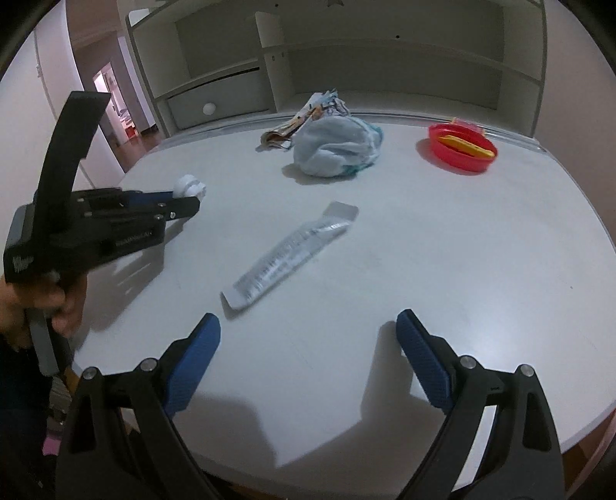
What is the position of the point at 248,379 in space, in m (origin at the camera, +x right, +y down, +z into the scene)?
(-0.032, 0.067, 0.109)

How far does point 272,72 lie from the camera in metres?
0.310

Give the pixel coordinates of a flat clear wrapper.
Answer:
(291, 256)

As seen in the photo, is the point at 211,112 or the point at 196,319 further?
the point at 211,112

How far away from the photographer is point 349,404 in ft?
0.314

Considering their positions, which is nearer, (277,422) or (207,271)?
(277,422)

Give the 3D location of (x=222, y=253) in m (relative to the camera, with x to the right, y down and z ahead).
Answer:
(-0.064, 0.001, 0.166)

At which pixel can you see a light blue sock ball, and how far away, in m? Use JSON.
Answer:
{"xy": [335, 148], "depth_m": 0.182}

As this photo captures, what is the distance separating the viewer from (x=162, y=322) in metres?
0.136

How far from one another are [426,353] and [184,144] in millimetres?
444

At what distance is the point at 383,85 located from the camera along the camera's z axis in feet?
1.269

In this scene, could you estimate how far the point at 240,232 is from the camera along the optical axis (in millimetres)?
178

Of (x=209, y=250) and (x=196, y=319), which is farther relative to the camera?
(x=209, y=250)

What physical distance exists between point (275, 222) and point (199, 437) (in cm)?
15.7

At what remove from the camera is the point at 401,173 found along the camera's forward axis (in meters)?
0.199

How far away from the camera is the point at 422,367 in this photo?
81 millimetres

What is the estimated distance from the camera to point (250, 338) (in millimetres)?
124

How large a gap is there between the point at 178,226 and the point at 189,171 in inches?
4.41

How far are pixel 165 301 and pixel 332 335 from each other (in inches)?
4.74
